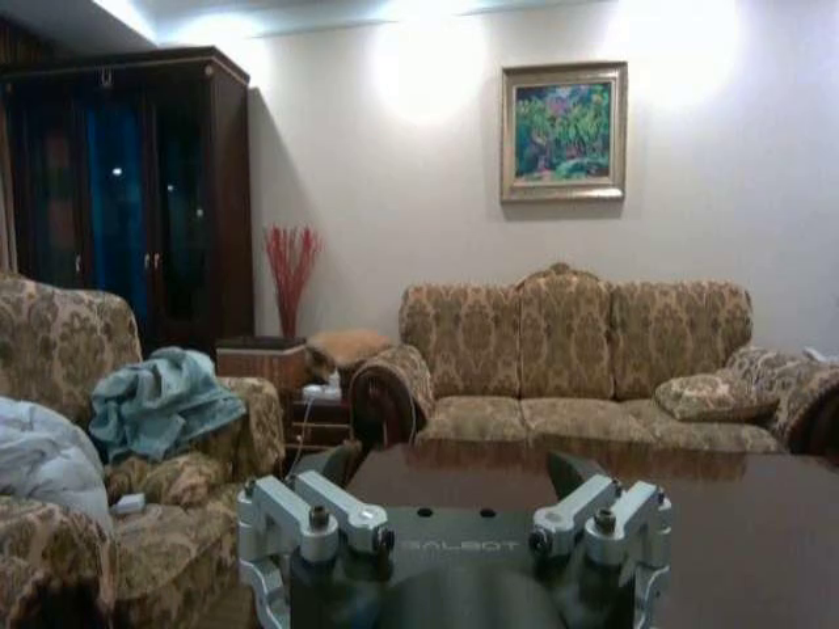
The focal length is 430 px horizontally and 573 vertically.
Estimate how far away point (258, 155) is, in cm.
320.8
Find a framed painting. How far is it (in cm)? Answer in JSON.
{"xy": [564, 112], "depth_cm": 286.0}
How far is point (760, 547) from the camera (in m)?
1.001
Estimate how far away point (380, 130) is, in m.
3.061
